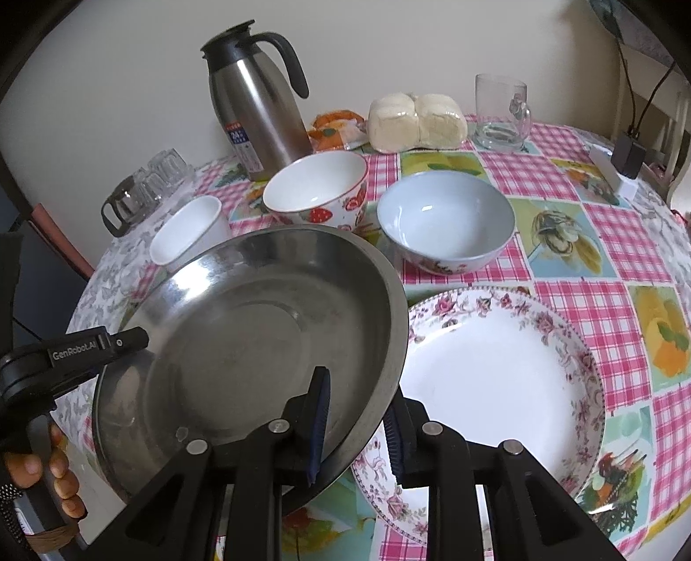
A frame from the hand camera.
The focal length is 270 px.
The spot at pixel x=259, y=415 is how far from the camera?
Around 5.5 inches.
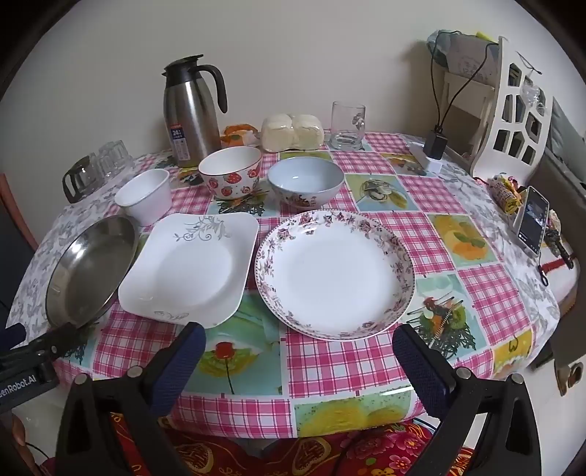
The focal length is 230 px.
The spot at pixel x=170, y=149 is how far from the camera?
Around 22.7 inches.
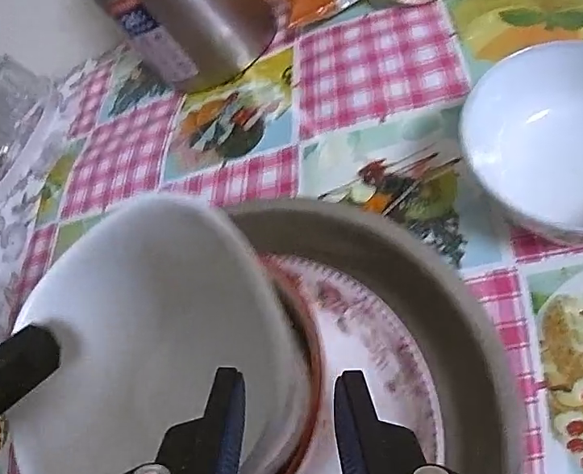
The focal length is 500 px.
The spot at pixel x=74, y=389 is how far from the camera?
Around 6.2 inches.
